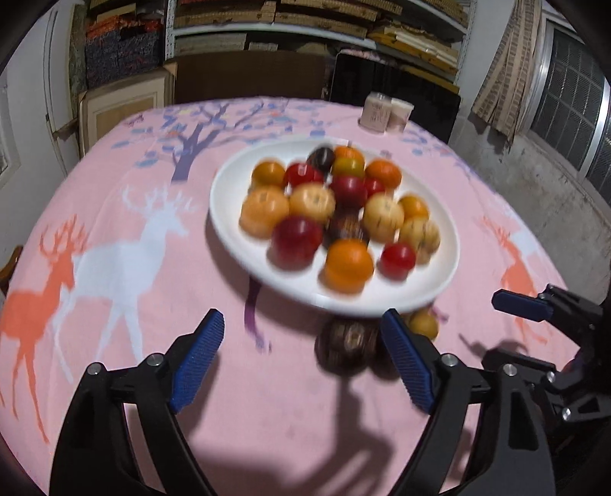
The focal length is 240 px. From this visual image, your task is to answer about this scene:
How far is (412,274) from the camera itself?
202mm

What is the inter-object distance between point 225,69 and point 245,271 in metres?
1.287

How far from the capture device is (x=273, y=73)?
100.7 cm

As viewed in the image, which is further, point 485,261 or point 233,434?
point 485,261

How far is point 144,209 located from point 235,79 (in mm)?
1187

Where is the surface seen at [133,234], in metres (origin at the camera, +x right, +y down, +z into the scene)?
(-0.162, -0.016, 0.184)

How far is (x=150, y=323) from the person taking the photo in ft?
0.463

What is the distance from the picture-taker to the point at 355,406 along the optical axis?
129mm

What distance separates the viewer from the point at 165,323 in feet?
0.476

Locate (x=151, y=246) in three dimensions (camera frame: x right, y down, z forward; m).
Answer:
(-0.136, -0.004, 0.182)

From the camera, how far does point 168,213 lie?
0.703 feet

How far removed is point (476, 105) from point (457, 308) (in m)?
1.738

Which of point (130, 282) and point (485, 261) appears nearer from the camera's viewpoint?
point (130, 282)

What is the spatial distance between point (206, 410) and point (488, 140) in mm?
1905

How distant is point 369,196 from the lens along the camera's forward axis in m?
0.239

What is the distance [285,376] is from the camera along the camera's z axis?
139 millimetres

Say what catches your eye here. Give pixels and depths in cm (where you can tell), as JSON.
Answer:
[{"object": "pink deer-print cloth", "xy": [114, 267], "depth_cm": 16.0}, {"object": "white plate", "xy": [237, 237]}, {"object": "small yellow fruit", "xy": [424, 324], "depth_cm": 15.4}, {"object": "dark brown fruit", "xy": [345, 345], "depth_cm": 13.6}]

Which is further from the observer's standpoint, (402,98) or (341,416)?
(402,98)
